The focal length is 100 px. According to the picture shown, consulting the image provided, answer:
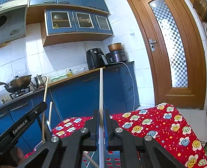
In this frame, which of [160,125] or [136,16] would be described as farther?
[136,16]

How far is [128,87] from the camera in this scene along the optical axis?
4.373ft

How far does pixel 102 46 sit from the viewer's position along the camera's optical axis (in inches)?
67.21

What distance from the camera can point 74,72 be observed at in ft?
3.638

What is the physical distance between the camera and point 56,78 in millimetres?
1024

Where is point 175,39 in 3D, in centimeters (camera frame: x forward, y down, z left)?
(87.2, -58.6, -92.8)

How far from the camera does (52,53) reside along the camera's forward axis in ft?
3.613

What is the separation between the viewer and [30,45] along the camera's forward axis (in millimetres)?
888

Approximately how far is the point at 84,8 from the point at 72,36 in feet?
1.591

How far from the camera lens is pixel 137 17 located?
1.097 metres

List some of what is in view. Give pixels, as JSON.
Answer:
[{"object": "white chopstick", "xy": [101, 91]}]

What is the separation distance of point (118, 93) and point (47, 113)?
0.836m

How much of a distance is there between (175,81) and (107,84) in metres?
0.951

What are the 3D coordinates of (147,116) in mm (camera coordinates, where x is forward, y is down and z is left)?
(331, 127, -174)

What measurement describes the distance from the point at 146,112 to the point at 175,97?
43.05 inches

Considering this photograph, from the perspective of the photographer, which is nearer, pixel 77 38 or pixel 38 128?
pixel 38 128

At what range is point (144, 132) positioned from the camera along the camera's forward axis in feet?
0.838

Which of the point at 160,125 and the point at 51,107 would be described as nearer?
the point at 51,107
